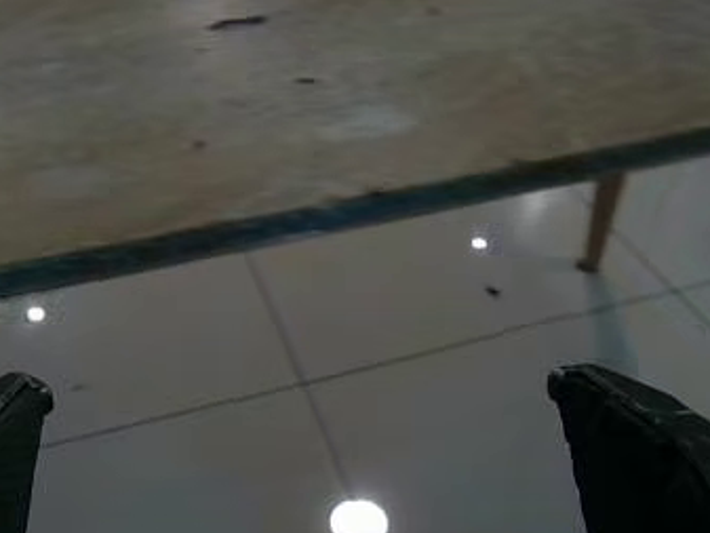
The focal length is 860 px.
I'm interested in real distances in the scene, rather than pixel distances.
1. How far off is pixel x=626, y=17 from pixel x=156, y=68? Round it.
About 18 centimeters apart.
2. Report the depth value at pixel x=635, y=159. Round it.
The depth is 27 centimeters.
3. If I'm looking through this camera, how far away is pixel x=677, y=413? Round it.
Approximately 10 centimeters.
